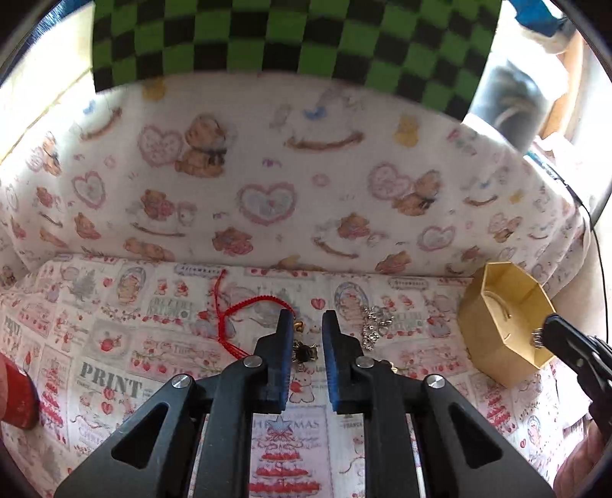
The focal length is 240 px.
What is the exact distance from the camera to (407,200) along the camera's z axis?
140 mm

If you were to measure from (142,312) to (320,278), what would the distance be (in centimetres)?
13.8

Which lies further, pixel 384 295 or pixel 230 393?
pixel 384 295

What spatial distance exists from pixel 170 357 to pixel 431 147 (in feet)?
0.657

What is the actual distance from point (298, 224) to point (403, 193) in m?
0.071

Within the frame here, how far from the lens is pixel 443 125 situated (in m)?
0.100

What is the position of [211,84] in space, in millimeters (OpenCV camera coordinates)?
(-43, -79, 81)

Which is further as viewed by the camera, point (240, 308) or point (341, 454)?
point (240, 308)

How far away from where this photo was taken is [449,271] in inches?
8.06

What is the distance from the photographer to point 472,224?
6.25 inches

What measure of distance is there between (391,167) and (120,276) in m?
0.214

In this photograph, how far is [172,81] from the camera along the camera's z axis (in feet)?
0.245

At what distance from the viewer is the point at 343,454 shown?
0.325ft

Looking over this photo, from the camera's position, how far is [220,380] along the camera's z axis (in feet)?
0.227

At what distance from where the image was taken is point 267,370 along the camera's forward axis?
0.258 ft

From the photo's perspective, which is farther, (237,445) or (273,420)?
(273,420)

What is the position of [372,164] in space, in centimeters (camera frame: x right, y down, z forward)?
(3.8, -5.1, 12.0)
